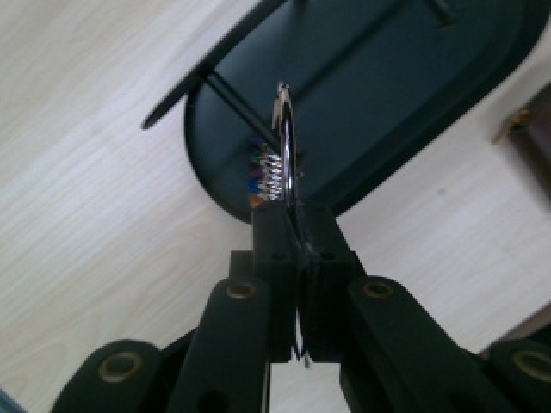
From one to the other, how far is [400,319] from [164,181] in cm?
25.6

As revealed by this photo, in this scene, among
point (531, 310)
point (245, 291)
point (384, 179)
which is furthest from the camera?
point (531, 310)

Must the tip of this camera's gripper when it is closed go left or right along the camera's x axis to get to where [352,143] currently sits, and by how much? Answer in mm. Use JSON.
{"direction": "right", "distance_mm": 58}

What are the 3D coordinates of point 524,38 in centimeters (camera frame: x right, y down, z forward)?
(19.3, -13.1, 30.0)

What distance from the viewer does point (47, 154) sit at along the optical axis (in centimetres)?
27.8

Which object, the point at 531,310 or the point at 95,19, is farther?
the point at 531,310

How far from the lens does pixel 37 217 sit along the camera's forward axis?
28.7 cm

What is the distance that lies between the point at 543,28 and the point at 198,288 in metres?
0.340

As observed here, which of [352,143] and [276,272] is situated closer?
[276,272]

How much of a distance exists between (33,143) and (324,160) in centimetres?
22.7

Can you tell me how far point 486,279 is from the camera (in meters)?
0.342

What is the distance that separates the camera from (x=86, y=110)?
0.275m

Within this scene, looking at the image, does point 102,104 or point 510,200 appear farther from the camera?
point 510,200

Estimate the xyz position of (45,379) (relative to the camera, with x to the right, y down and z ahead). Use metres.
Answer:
(-0.202, 0.153, 0.315)

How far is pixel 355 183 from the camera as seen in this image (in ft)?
1.020

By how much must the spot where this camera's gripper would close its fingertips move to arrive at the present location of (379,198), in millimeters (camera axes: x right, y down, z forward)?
(83, -14, 202)

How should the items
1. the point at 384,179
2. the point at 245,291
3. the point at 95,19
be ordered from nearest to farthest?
the point at 245,291 → the point at 95,19 → the point at 384,179

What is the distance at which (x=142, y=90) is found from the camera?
0.910 ft

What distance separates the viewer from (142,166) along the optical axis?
289 millimetres

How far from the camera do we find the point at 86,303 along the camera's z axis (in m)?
0.305

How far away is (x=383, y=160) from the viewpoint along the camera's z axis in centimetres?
30.9

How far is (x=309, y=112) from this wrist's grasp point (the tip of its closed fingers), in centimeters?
20.0

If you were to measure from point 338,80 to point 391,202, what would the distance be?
10.9 centimetres

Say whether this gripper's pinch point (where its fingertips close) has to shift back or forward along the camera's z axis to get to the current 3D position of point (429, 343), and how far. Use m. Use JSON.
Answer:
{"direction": "back", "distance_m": 0.055}

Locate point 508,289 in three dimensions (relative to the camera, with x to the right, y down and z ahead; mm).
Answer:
(209, 75, 347)

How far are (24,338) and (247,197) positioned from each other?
0.226 metres

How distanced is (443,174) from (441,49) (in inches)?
3.88
